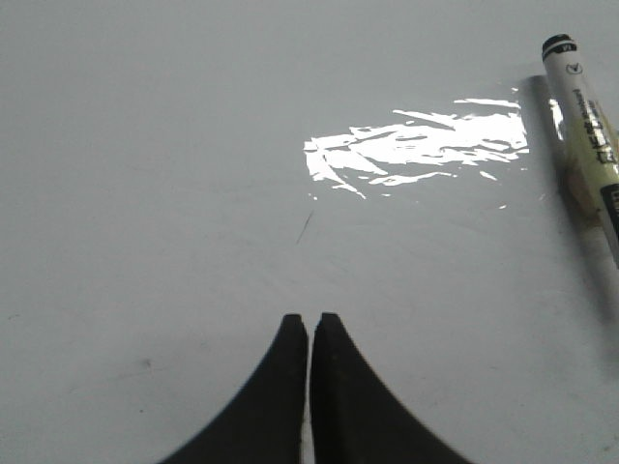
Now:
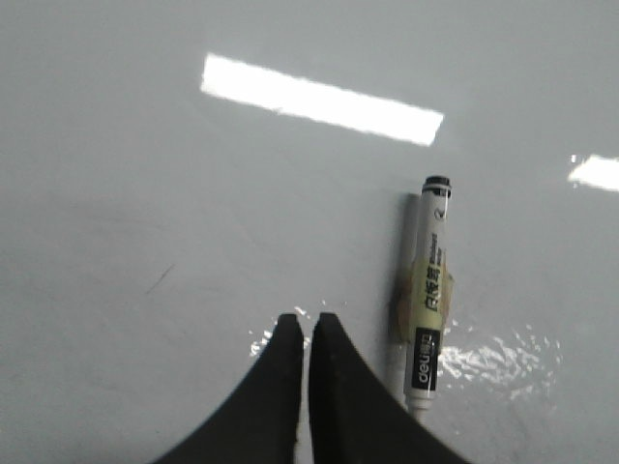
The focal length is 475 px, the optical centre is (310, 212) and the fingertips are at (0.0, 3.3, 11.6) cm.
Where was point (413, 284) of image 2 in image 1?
[575, 150]
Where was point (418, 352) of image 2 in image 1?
[614, 213]
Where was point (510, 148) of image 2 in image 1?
out of view
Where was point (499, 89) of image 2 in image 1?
out of view
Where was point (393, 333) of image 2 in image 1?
[576, 219]
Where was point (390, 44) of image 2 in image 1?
out of view
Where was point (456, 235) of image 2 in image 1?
[606, 82]
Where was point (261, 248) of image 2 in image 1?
[392, 174]
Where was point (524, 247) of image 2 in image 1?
out of view
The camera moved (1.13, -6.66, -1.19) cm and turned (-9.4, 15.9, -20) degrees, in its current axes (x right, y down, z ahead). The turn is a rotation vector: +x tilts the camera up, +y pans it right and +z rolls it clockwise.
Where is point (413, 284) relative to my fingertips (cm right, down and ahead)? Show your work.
In image 1: (575, 150)
Lens distortion: small
Corrected for the turn = (575, 150) rotated by (9.4, -15.9, 20) degrees = (444, 147)
Parallax in y = 147 - 284 = -137 px
Pixels from centre = 147 - 212 = -65 px
Depth = (focal length × move down - pixels from centre × move ahead) / parallax = (475 × (-6.66) - (-65) × (-1.19)) / (-137) = (-3163.5 - 77.35) / (-137) = -3240.85 / (-137) = 23.7 cm
Right of the camera = (x - centre x) × depth / focal length = (413 - 310) × 23.7 / 475 = 5.1 cm
Down from the camera = (y - centre y) × depth / focal length = (284 - 212) × 23.7 / 475 = 3.6 cm
Offset = (right, down, depth) - fingertips = (5.1, 3.6, 23.7) - (0.0, 3.3, 11.6) = (5.1, 0.3, 12.1) cm
If I closed now, would that point be between the fingertips? no
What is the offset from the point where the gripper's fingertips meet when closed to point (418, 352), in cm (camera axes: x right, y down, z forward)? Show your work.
In image 1: (614, 213)
Lens distortion: small
Corrected for the turn = (614, 213) rotated by (9.4, -15.9, 20) degrees = (451, 211)
Parallax in y = 211 - 352 = -141 px
Pixels from centre = 211 - 212 = -1 px
Depth = (focal length × move down - pixels from centre × move ahead) / parallax = (475 × (-6.66) - (-1) × (-1.19)) / (-141) = (-3163.5 - 1.19) / (-141) = -3164.69 / (-141) = 22.4 cm
Right of the camera = (x - centre x) × depth / focal length = (418 - 310) × 22.4 / 475 = 5.1 cm
Down from the camera = (y - centre y) × depth / focal length = (352 - 212) × 22.4 / 475 = 6.6 cm
Offset = (right, down, depth) - fingertips = (5.1, 6.6, 22.4) - (0.0, 3.3, 11.6) = (5.1, 3.3, 10.8) cm
If I closed now, would that point be between the fingertips? no
